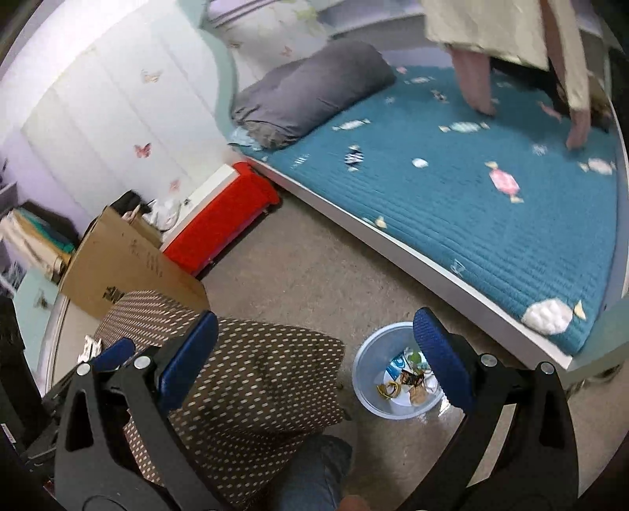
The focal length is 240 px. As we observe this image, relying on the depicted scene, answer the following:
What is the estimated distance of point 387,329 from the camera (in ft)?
1.856

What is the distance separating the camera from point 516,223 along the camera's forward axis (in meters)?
0.379

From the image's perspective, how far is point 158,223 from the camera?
4.254 ft

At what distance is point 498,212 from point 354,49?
1177mm

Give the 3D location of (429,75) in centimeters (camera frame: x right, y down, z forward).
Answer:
(65.5, -96.7, 104.4)

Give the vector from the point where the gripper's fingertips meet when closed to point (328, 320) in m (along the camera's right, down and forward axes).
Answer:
(0.051, 0.284, 0.827)

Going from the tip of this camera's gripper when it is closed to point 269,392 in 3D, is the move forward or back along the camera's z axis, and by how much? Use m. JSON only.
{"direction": "forward", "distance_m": 0.120}

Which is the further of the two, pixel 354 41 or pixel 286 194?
pixel 286 194

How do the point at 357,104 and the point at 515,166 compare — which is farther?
the point at 357,104

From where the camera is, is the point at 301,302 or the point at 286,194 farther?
the point at 286,194

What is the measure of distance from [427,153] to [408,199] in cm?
20.8

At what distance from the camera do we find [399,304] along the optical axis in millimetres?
855

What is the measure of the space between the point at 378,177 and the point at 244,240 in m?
1.123

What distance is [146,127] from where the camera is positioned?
45.73 inches

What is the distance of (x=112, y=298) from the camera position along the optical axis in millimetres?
861

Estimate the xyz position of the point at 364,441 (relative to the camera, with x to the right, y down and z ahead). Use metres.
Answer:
(0.161, 0.669, 0.595)

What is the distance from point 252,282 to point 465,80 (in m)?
1.351

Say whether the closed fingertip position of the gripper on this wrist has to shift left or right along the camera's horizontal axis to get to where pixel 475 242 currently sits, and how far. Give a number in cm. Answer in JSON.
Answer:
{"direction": "right", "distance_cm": 31.9}

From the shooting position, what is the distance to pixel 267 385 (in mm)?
253

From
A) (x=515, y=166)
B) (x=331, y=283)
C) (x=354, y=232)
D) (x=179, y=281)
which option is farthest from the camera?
(x=179, y=281)

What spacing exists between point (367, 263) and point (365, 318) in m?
0.247

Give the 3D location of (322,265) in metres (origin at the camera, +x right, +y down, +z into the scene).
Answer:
(0.032, 0.113, 1.141)

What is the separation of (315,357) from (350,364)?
0.552 metres

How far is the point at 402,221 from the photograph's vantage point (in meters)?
0.541

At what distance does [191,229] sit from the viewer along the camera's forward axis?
1.318m

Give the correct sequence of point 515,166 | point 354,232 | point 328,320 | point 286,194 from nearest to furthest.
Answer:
1. point 515,166
2. point 354,232
3. point 328,320
4. point 286,194

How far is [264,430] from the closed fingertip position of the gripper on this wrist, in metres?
0.210
